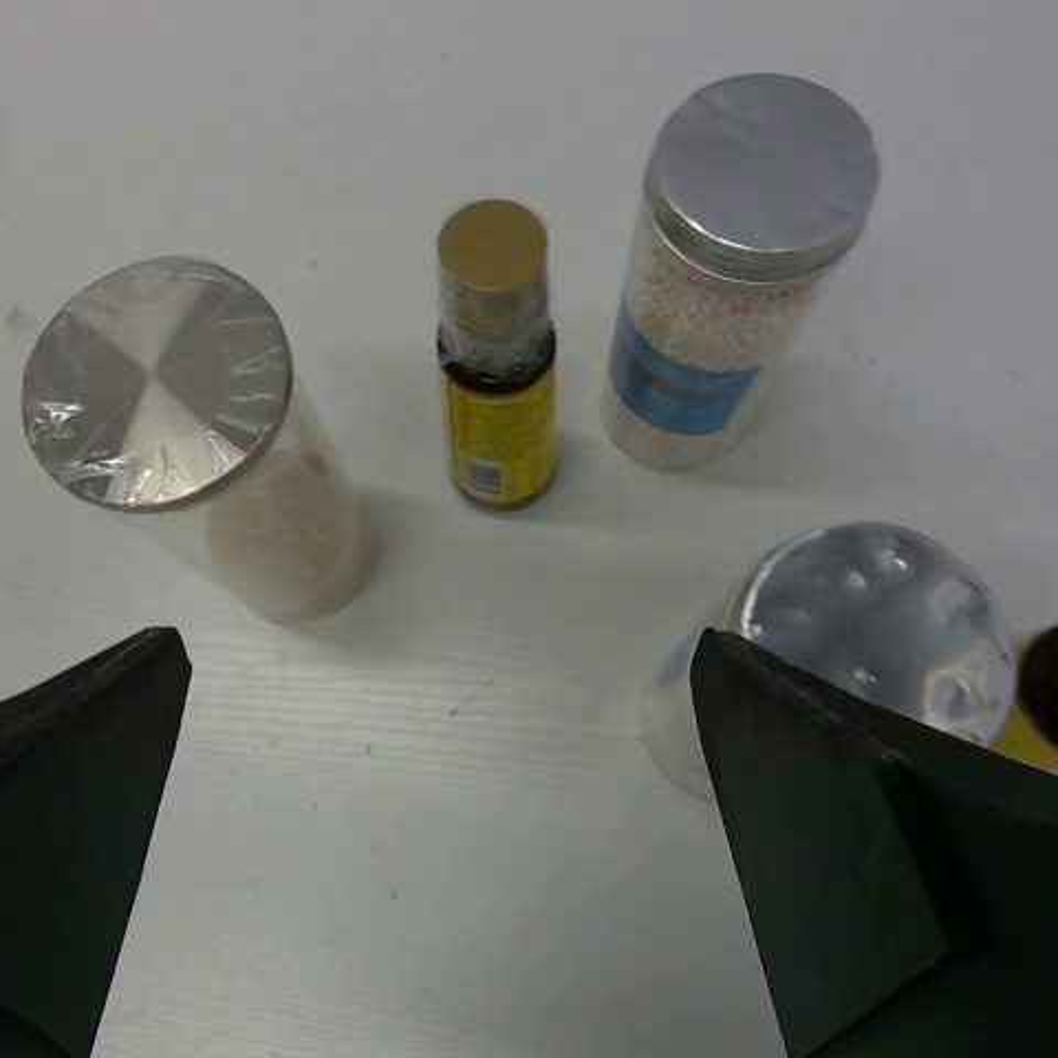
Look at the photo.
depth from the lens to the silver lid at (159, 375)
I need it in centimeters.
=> 21.1 cm
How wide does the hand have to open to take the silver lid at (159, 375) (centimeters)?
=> 6.7 cm
